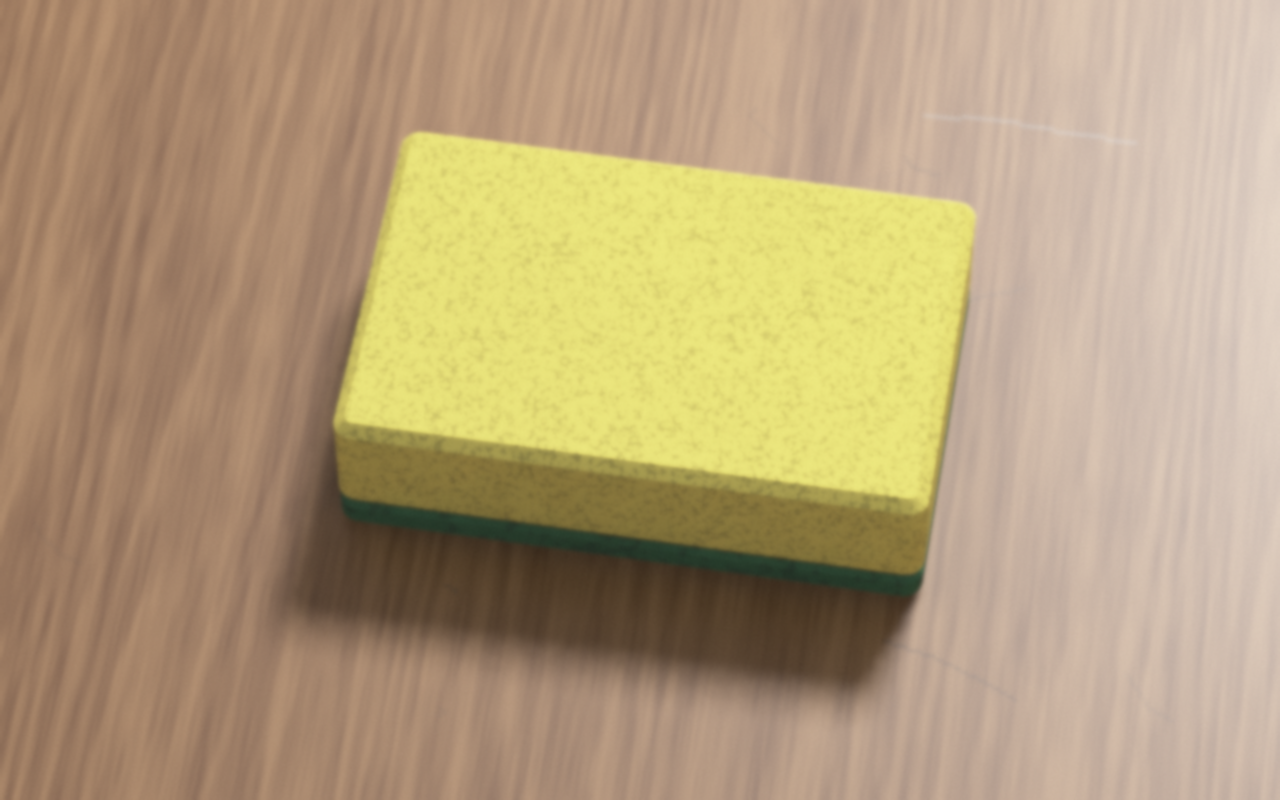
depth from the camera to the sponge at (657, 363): 91.0 cm
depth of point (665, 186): 93.1 cm
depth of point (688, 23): 98.9 cm
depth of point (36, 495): 92.9 cm
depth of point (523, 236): 92.5 cm
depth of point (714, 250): 92.3 cm
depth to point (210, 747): 90.0 cm
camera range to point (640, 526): 91.1 cm
